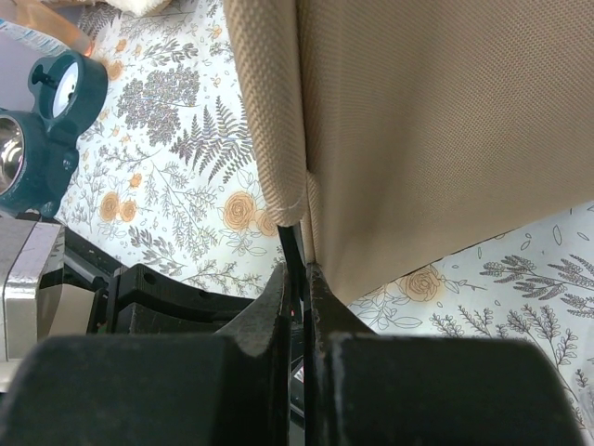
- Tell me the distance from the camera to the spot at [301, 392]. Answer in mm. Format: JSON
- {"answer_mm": 51}
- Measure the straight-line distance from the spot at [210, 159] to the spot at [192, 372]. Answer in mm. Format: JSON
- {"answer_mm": 387}
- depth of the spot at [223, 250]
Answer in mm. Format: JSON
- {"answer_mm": 368}
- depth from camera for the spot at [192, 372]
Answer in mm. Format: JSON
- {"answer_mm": 32}
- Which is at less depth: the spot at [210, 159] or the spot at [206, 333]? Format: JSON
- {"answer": "spot at [206, 333]"}
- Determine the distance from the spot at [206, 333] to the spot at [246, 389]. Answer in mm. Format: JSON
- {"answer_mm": 154}
